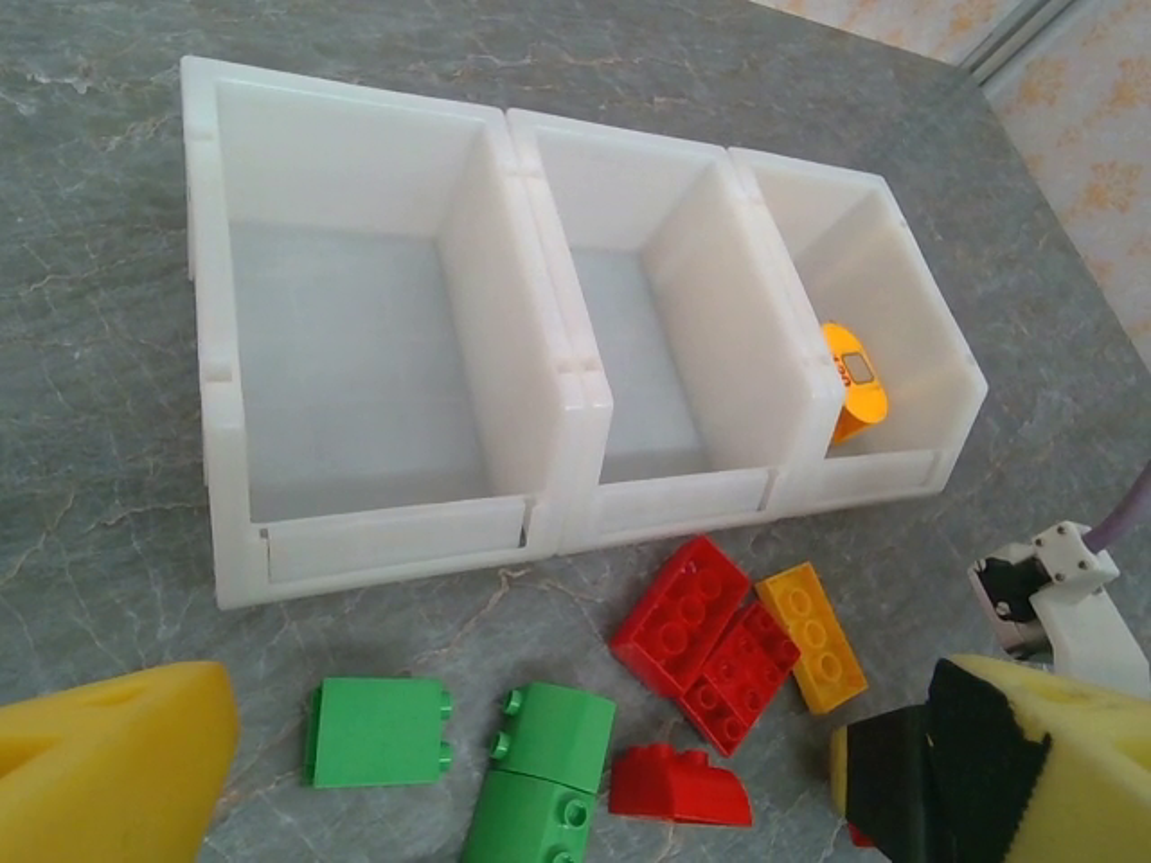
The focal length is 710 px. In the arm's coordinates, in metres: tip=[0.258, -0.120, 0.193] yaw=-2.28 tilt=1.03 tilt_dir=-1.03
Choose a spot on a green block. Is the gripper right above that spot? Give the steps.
Green block: pixel (373, 727)
Spot straight below the gripper: (354, 762)
Gap right in the picture ≈ 0.004 m
Gap up in the picture ≈ 0.010 m
Picture right, in the arm's axes = (cos(yaw), sin(yaw)) = (cos(-2.28), sin(-2.28)) = (-0.651, -0.759)
Picture up, in the arm's axes = (-sin(yaw), cos(yaw)) = (0.759, -0.651)
Move = gap right × picture right + gap up × picture up = 0.004 × (-0.651, -0.759) + 0.010 × (0.759, -0.651) = (0.005, -0.010) m
New position = tip + move = (0.258, -0.120) + (0.005, -0.010) = (0.263, -0.130) m
Distance to move = √(0.005² + (-0.010)²) = 0.011 m
Lined up (within 0.02 m)? 0.011 < 0.02, so yes
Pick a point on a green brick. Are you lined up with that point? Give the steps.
Green brick: pixel (553, 738)
Spot straight below the gripper: (354, 762)
Gap right in the picture ≈ 0.068 m
Gap up in the picture ≈ 0.010 m
Picture right, in the arm's axes = (cos(yaw), sin(yaw)) = (cos(-2.28), sin(-2.28)) = (-0.651, -0.759)
Picture up, in the arm's axes = (-sin(yaw), cos(yaw)) = (0.759, -0.651)
Move = gap right × picture right + gap up × picture up = 0.068 × (-0.651, -0.759) + 0.010 × (0.759, -0.651) = (-0.037, -0.058) m
New position = tip + move = (0.258, -0.120) + (-0.037, -0.058) = (0.221, -0.178) m
Distance to move = √((-0.037)² + (-0.058)²) = 0.069 m
Lined up (within 0.02 m)? 0.069 ≥ 0.02, so no
